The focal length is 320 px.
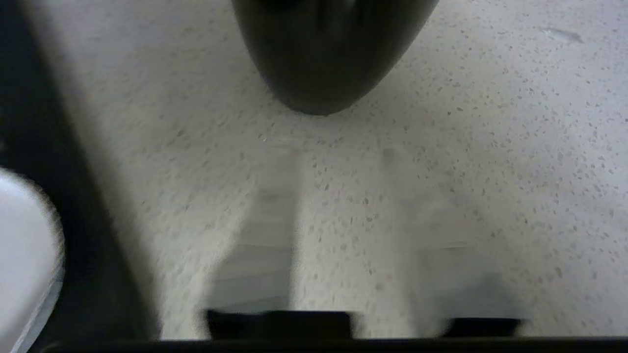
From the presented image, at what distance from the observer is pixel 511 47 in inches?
8.23

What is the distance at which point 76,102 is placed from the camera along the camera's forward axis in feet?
0.536

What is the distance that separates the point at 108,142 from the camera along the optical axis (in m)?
0.159

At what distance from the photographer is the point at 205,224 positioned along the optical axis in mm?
152

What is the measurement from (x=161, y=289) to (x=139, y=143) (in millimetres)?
73

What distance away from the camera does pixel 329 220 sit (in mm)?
158

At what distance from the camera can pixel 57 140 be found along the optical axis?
5.88 inches

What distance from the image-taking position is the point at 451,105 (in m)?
0.189

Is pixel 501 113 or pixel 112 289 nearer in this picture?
pixel 112 289

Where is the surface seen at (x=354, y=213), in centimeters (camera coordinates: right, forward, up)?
(1.9, 16.1, -1.8)

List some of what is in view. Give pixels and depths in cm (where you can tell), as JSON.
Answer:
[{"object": "black cup", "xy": [334, 54]}, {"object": "counter", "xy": [490, 146], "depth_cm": 18.2}]

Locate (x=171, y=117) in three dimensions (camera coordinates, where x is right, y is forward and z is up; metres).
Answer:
(-0.076, 0.165, 0.032)

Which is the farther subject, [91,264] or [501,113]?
[501,113]

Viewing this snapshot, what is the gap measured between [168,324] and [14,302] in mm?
55

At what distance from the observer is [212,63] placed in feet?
0.583

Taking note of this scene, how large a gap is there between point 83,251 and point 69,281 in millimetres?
12

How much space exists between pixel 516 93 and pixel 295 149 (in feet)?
0.476
